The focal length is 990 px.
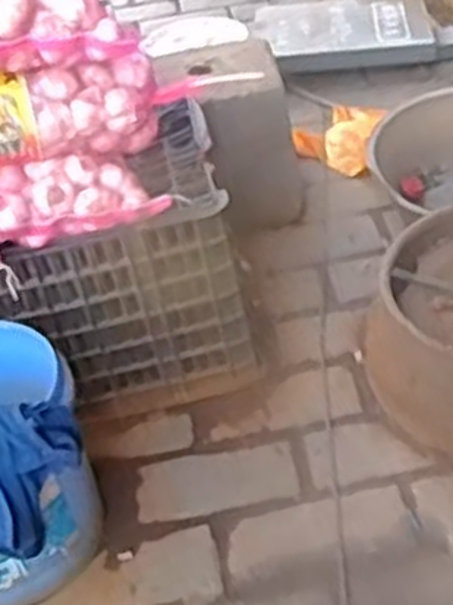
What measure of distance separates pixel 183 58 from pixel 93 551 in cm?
93.3

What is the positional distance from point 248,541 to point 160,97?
592mm

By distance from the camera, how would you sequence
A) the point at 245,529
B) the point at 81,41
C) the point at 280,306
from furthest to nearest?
the point at 280,306 → the point at 245,529 → the point at 81,41

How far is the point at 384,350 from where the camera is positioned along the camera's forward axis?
1388 mm

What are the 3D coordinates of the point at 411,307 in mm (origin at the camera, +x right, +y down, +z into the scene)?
(265, 7, 1405)

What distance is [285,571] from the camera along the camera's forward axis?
125.8 cm

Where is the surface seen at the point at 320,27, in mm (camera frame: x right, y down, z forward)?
(227, -662, 2375)

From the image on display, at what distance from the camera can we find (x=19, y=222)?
1.295 meters

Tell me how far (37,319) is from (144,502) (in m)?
0.290

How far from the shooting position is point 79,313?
55.38 inches

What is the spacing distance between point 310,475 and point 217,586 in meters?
0.214

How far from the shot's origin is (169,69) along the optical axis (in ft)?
5.925

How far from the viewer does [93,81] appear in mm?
1256

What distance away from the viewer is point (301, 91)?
2.275 m

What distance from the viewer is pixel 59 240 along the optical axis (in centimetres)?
132.4

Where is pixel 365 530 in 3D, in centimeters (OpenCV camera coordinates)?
(18.2, 29.7, 128.0)

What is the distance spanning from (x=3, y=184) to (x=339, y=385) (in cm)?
57.2

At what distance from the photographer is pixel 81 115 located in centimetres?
125.3

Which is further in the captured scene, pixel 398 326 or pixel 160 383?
pixel 160 383

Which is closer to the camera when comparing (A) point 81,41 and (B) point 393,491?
(A) point 81,41

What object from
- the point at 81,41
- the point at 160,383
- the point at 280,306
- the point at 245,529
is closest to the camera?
the point at 81,41

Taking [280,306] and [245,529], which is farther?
[280,306]

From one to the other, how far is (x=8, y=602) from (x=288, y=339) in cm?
58.8
